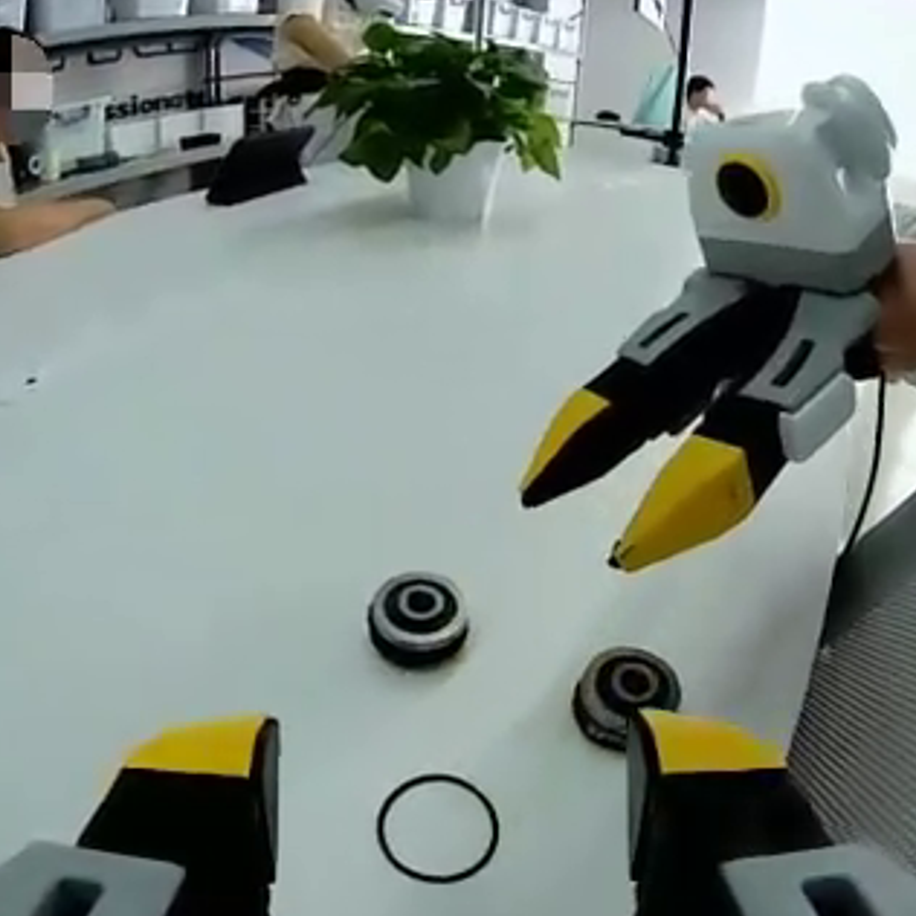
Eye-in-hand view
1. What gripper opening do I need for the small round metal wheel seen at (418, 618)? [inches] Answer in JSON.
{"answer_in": 1.6}
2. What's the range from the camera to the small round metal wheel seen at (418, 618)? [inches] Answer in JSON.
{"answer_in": 9.8}
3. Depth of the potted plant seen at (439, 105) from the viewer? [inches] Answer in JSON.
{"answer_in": 29.0}
